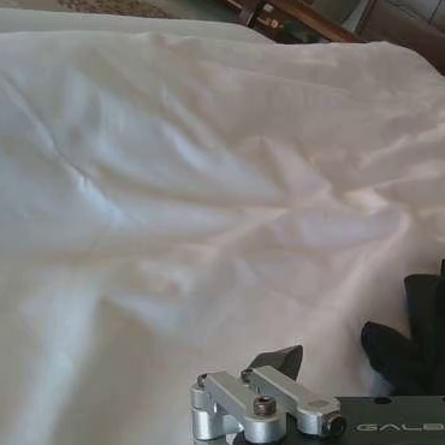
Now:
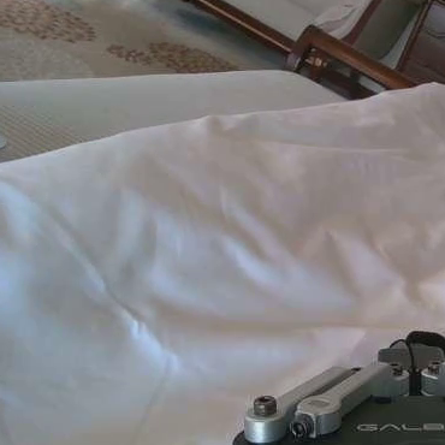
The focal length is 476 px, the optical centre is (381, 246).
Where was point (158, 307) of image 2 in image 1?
[102, 169]
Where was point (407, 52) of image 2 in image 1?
[365, 18]
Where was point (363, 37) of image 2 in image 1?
[321, 0]
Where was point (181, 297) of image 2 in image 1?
[123, 165]
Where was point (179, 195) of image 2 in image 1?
[122, 83]
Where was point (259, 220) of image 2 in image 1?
[197, 117]
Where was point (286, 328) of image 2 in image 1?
[218, 202]
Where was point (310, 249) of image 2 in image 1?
[245, 149]
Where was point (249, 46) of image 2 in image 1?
[203, 4]
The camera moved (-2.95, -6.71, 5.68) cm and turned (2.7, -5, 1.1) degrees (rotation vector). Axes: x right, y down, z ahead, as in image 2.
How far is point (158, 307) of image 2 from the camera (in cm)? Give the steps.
Match in image 1: (102, 169)
Lens distortion: small
Corrected for the turn = (102, 169) rotated by (-2.7, 5, -1.1) degrees = (156, 200)
Shift in y = 200 - 307 = -107 px
Pixels from centre = 200 - 246 = -46 px
Depth = (focal length * move down - pixels from centre * move ahead) / shift = (476 * (-6.71) - (-46) * 5.68) / (-107) = (-3193.96 - (-261.28)) / (-107) = -2932.68 / (-107) = 27.4 cm
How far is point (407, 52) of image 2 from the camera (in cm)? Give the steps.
Match in image 1: (365, 18)
Lens distortion: small
Corrected for the turn = (365, 18) rotated by (-2.7, 5, -1.1) degrees = (402, 45)
Shift in y = 45 - 52 = -7 px, too small to triangulate
Depth ~ 288.4 cm
